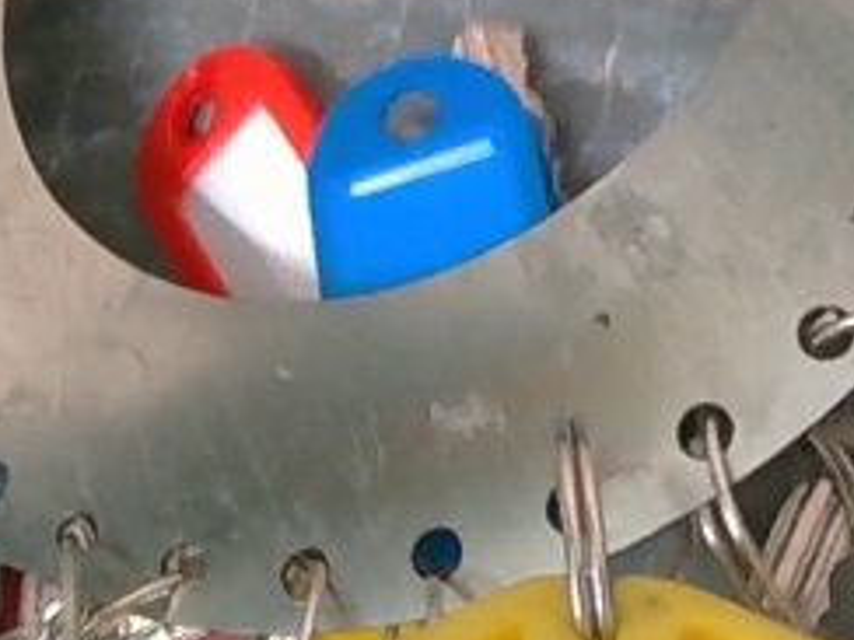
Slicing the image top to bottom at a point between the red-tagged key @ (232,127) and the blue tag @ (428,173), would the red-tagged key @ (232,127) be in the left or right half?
left
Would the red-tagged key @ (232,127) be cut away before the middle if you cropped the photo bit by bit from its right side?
no
